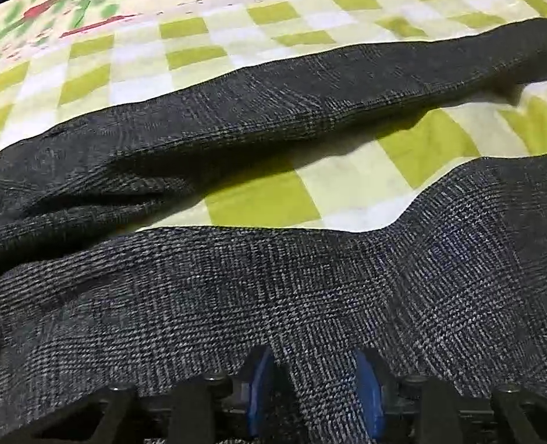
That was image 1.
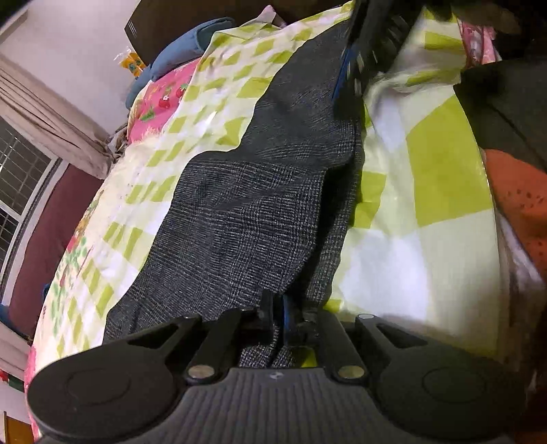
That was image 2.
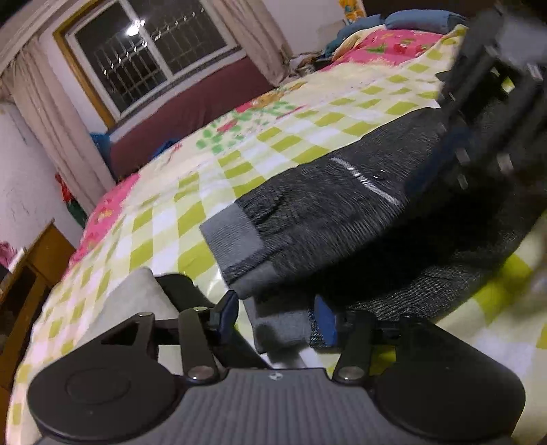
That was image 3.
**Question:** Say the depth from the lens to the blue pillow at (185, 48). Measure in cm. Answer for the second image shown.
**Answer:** 62.2 centimeters.

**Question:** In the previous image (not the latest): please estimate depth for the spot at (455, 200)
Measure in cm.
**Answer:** 9.4 centimeters.

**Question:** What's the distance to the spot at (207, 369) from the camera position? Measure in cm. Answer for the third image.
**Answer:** 6.1 centimeters.

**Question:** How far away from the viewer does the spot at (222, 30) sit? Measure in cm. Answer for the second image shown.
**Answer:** 60.2 centimeters.

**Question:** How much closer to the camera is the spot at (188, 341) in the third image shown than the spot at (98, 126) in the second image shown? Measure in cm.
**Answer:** 163.4 centimeters.

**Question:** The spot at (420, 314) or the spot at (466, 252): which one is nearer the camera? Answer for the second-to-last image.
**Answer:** The spot at (466, 252).

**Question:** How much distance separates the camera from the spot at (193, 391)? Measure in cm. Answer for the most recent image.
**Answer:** 5.2 centimeters.

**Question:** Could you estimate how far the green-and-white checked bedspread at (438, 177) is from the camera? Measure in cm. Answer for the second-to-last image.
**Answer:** 10.4 centimeters.

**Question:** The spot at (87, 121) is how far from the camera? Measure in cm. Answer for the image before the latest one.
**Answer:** 161.0 centimeters.

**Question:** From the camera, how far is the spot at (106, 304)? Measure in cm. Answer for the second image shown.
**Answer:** 32.8 centimeters.

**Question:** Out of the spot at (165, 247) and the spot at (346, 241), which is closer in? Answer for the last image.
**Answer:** The spot at (346, 241).

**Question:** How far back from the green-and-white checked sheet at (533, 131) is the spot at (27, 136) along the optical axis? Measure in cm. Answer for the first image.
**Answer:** 5.4 centimeters.

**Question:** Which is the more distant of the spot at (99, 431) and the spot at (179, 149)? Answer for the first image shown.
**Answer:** The spot at (179, 149).

